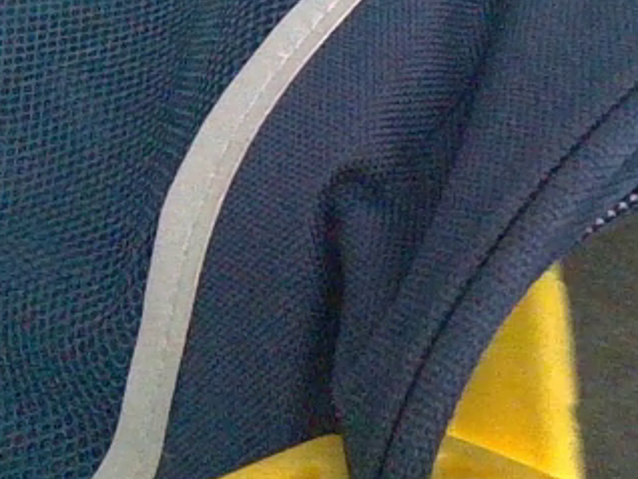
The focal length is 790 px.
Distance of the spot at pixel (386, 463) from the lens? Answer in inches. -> 3.0
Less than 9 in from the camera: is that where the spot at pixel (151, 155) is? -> yep
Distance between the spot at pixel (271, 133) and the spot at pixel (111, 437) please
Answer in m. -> 0.065
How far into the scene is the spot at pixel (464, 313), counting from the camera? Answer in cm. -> 7.2
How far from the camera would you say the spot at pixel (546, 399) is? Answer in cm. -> 10.8
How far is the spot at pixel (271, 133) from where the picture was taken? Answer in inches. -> 4.4
